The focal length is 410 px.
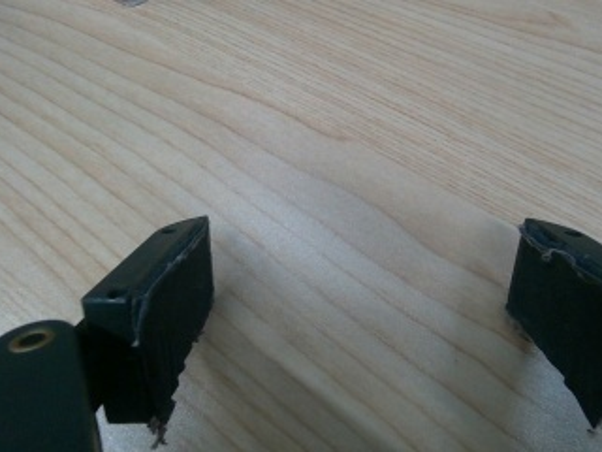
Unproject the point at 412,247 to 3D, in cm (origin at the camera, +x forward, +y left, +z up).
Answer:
(11.0, -3.1, -0.6)

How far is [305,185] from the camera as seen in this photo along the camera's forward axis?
121 mm

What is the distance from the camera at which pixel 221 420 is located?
0.093 m

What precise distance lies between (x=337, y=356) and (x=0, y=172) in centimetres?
11.4

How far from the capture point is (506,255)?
10.8cm

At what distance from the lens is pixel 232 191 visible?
12.1cm

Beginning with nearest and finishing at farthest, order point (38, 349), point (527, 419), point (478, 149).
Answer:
point (38, 349) < point (527, 419) < point (478, 149)

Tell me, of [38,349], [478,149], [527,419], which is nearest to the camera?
[38,349]

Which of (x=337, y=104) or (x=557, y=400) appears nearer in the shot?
(x=557, y=400)

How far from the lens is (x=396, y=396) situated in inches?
3.67

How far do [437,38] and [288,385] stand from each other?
12.9 centimetres

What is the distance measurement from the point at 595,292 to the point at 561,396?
0.042 metres

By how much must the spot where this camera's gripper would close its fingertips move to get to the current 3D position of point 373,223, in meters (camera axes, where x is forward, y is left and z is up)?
(0.002, -0.006, 0.009)

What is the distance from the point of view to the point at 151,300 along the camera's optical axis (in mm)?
62

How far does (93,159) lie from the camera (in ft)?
0.421

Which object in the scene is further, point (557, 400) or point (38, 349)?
point (557, 400)

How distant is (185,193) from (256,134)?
29 millimetres

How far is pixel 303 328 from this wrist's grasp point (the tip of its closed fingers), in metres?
0.024

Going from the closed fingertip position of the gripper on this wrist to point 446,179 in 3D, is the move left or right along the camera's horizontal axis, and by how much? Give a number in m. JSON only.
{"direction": "right", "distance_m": 0.029}

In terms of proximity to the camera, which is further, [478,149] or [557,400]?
[478,149]

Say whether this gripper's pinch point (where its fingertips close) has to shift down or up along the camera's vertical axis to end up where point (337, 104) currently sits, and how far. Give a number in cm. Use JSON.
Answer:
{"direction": "up", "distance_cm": 4.9}

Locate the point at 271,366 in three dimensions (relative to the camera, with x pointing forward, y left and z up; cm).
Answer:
(9.8, 0.7, -3.4)

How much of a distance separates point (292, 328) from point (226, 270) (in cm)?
2.4

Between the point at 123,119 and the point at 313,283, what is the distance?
0.084 metres

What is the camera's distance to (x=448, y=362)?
3.78 inches

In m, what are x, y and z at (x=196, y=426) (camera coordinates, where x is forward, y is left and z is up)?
(0.093, 0.023, -0.045)

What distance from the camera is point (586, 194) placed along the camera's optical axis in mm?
115
